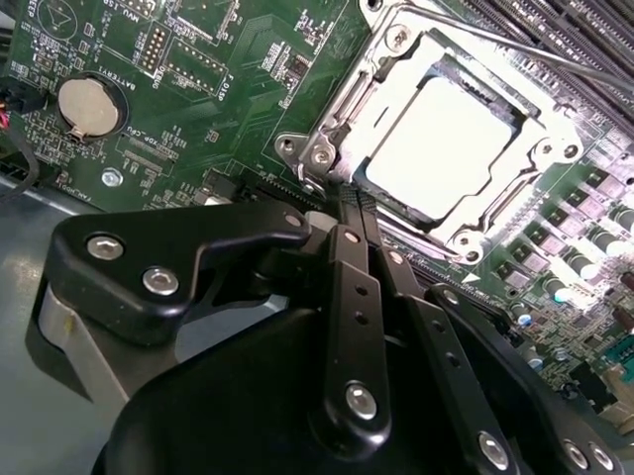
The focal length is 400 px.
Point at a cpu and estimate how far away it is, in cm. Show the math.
Pixel: (441, 148)
Edges: (405, 203), (478, 101)
Size in pixels = √((478 - 405)² + (203 - 101)²) = 125 px
Physical size ≈ 4.3 cm
Distance from the camera = focal length · physical size / size in pixels = 400 · 4.3 / 125 = 13.8 cm
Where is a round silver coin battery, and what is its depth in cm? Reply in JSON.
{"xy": [87, 105], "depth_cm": 13.4}
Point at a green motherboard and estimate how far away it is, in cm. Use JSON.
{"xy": [229, 89], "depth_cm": 13.8}
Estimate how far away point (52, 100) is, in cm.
13.9
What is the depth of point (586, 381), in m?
0.202
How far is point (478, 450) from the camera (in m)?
0.062
